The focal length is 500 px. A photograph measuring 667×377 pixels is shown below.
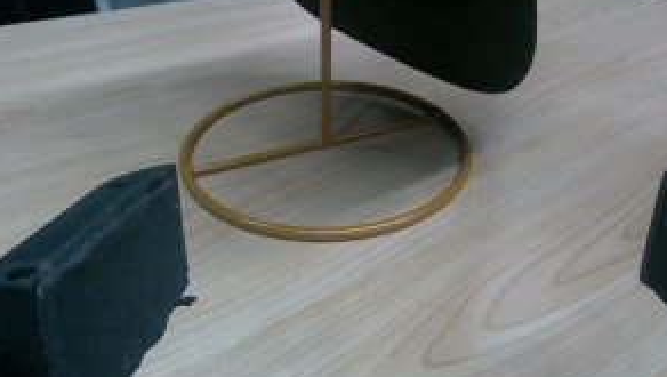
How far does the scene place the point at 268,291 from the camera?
0.19 m

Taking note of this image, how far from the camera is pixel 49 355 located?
6.1 cm

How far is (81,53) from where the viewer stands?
1.327ft

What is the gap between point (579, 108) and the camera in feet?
1.04

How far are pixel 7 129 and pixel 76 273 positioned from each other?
292 mm

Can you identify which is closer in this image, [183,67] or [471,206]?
[471,206]

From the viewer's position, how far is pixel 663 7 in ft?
1.65

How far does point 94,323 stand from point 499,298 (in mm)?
155

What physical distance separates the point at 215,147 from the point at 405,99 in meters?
0.12

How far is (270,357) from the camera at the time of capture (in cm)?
17.0

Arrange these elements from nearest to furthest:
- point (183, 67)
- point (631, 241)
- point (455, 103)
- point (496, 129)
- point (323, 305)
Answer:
point (323, 305)
point (631, 241)
point (496, 129)
point (455, 103)
point (183, 67)

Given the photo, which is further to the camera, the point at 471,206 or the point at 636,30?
the point at 636,30

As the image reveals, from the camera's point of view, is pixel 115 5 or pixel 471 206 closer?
pixel 471 206

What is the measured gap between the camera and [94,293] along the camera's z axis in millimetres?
68

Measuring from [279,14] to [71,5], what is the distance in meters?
1.29

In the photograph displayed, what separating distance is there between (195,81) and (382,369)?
0.26 metres

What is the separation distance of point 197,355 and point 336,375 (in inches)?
1.88

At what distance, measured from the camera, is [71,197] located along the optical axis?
0.810 ft

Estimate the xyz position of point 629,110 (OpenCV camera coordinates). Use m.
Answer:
(0.197, -0.052, 0.314)

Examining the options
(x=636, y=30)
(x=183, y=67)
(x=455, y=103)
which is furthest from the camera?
(x=636, y=30)

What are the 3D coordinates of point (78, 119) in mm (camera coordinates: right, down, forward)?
(-156, -42, 313)

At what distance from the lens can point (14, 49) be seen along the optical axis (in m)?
0.41

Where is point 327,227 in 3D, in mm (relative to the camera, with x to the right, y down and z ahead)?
(-2, 17, 219)
